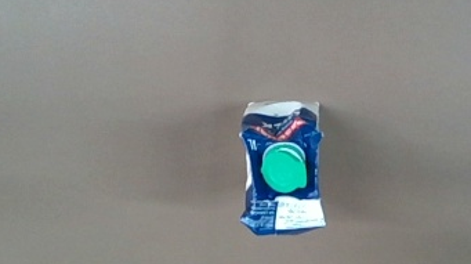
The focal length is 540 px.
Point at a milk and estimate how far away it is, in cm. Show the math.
Position in the image: (283, 169)
Edges: (248, 168), (318, 167)
Size in the image = sqrt((318 - 248)^2 + (168 - 167)^2) = 70 px
Physical size ≈ 5.2 cm
Depth = focal length * physical size / size in the image = 540 * 5.2 / 70 = 40.1 cm
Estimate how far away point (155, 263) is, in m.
0.60
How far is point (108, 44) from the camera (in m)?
0.56
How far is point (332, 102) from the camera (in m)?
0.56
